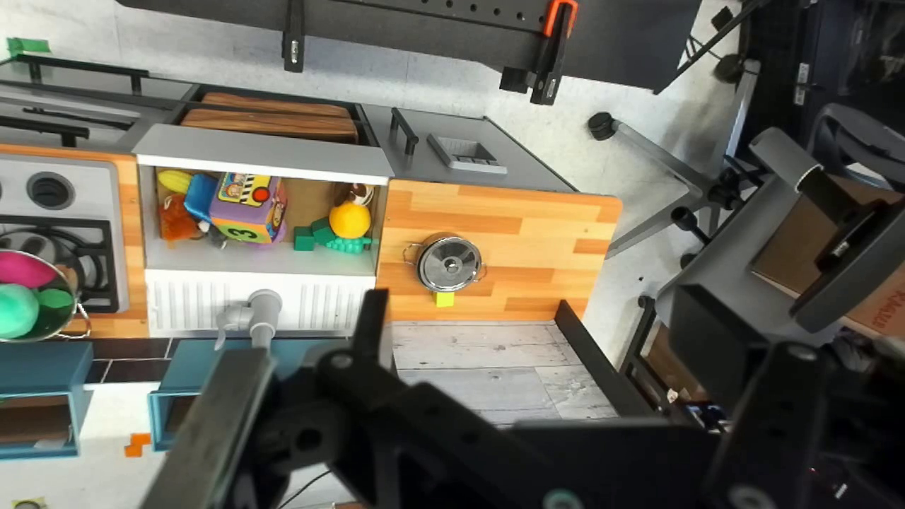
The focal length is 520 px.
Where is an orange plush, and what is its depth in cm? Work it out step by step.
Location: (179, 220)
Edge pixels: (164, 198), (183, 239)
Apparent size = √((183 - 164)² + (239 - 198)²) = 45 px
Real size ≈ 6.4 cm
Distance = focal length · real size / apparent size = 520 · 6.4 / 45 = 74.0 cm
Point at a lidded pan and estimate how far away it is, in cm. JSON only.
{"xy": [450, 263], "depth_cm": 75.4}
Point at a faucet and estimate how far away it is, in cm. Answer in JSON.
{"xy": [265, 309], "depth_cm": 70.6}
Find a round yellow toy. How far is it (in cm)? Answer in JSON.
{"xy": [349, 220], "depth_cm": 76.4}
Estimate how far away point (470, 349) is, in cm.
77.3
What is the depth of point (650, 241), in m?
1.62
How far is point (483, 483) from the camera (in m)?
0.07
